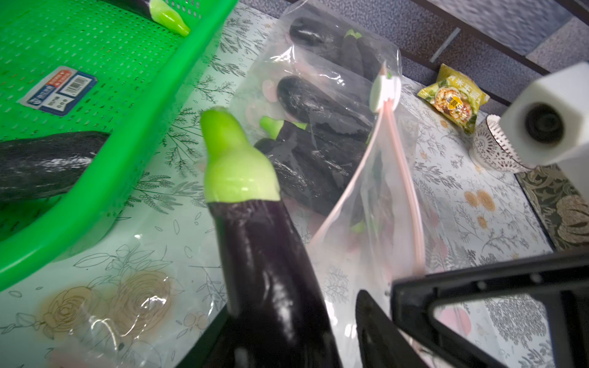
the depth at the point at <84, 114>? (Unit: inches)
7.8 inches.
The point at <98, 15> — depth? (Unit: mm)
253 millimeters.
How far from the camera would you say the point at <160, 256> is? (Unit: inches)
6.9 inches.
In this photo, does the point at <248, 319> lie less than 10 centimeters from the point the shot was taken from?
Yes.
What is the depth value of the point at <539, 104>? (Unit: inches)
3.8 inches.
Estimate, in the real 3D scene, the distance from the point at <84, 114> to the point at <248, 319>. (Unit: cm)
25.4 centimeters.
